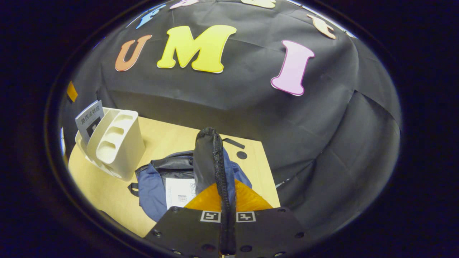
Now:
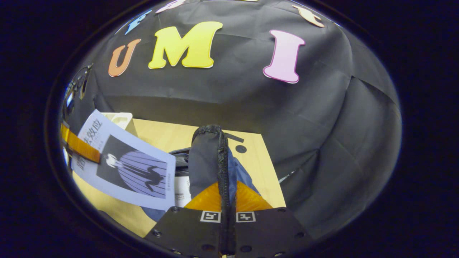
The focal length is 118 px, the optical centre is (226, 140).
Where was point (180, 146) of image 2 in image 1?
[183, 148]
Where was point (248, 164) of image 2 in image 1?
[248, 170]
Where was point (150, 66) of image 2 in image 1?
[158, 65]
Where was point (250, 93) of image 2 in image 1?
[255, 101]
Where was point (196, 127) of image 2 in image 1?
[198, 130]
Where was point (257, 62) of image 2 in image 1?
[266, 72]
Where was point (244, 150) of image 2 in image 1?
[245, 156]
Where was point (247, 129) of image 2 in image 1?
[249, 137]
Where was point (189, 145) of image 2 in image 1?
[192, 148]
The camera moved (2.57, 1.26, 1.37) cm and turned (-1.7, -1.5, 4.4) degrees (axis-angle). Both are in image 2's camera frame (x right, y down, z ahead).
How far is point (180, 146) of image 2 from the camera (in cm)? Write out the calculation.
Same point in image 1: (183, 148)
Lens distortion: small
Without the rotation = (183, 148) rotated by (1.7, 1.5, -4.4) degrees = (187, 148)
Disparity in x = 187 - 180 = 7 px, too small to triangulate
Depth ≈ 52.5 cm
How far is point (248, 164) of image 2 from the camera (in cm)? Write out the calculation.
Same point in image 1: (248, 170)
Lens distortion: too large to triangulate
Depth ≈ 49.6 cm
